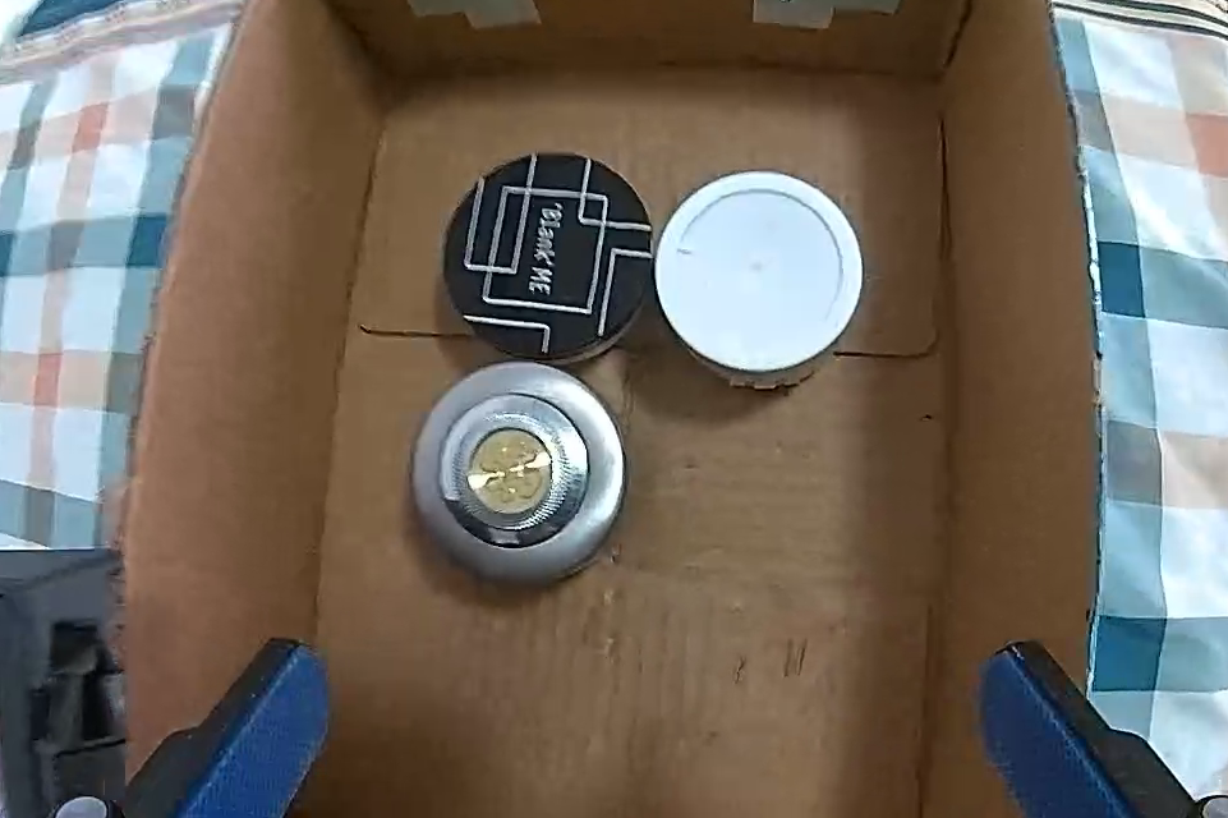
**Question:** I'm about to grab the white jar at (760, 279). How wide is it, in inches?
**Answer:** My estimate is 2.7 inches.

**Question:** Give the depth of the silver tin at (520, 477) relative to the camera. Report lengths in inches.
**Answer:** Roughly 9.4 inches.

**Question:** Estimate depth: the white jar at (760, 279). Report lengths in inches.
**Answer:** It's 10.0 inches away.

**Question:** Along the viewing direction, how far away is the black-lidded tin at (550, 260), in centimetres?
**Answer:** Close to 27.3 centimetres.

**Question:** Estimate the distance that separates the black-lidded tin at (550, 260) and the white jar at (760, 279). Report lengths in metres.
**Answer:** It's about 0.075 metres.

